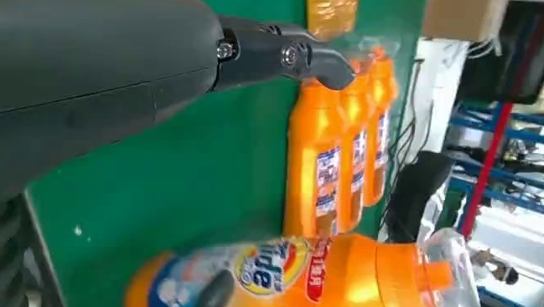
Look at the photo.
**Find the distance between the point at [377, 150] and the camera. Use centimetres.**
64.2 cm

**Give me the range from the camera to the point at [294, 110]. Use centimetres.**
50.1 cm

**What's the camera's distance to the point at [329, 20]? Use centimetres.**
49.7 cm

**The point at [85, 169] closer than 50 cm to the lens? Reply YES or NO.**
YES

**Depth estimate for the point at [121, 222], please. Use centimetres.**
33.1 cm

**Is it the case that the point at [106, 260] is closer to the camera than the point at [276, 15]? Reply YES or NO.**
YES

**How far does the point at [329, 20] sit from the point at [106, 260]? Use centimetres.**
40.3 cm

